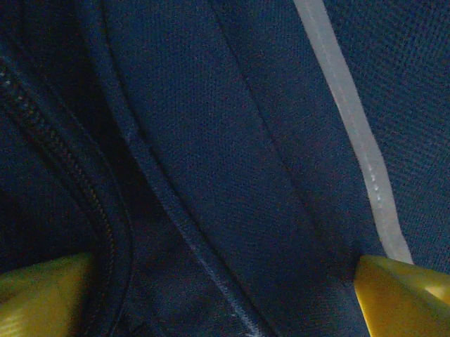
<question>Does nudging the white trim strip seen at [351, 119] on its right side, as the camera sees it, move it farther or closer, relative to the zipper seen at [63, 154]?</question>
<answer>closer</answer>
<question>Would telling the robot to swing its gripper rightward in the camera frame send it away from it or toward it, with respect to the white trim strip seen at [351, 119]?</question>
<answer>toward it</answer>
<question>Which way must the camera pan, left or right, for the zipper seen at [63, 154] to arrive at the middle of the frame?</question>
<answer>left</answer>
